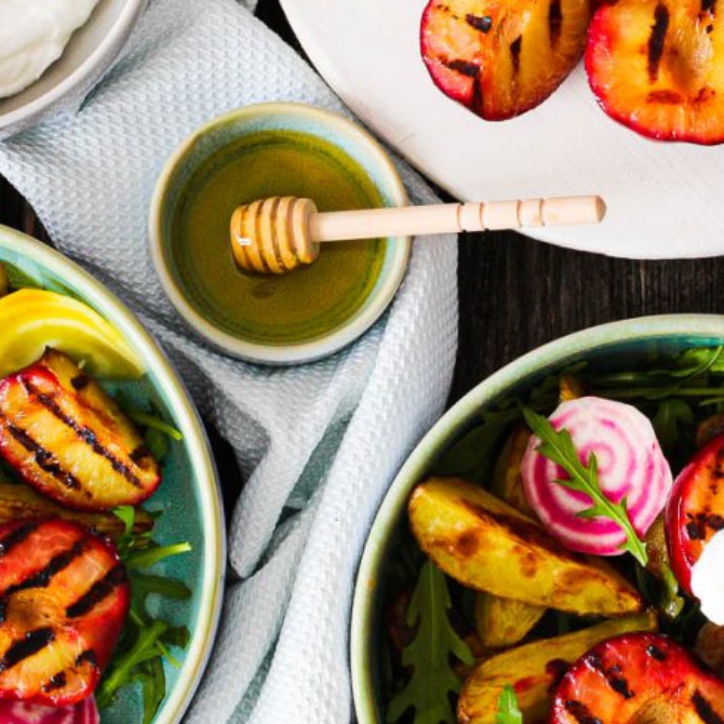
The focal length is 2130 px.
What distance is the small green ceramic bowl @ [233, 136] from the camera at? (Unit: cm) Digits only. 66.5
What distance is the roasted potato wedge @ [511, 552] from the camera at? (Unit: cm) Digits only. 62.0
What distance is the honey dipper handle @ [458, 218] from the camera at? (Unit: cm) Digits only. 62.6
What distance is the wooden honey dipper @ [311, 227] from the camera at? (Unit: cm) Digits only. 64.5
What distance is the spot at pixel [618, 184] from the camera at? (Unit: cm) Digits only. 66.0
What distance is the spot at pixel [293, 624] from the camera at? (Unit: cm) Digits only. 64.9
